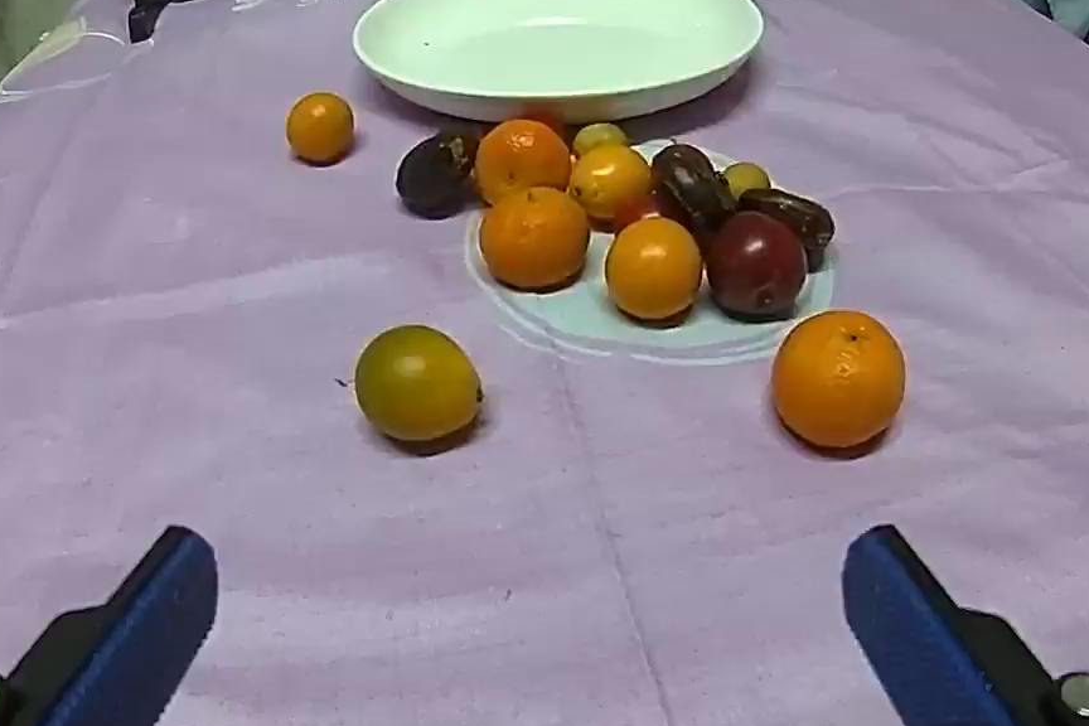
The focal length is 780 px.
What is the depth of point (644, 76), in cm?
44.8
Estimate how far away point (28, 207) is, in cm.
38.4
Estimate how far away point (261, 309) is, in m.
0.313
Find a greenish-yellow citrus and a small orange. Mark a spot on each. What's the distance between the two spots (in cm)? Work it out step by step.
Greenish-yellow citrus: pixel (417, 383), depth ≈ 24.2 cm
Small orange: pixel (320, 129), depth ≈ 38.8 cm
Offset across the image ≈ 13.8 cm
Depth offset = 38.8 − 24.2 = 14.6 cm
Total distance = √(offset across the image² + depth offset²) = √(13.8² + 14.6²) = 20.1 cm
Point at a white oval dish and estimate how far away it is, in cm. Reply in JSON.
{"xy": [560, 37], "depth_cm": 50.2}
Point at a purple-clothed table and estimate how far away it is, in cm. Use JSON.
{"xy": [402, 645], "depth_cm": 19.7}
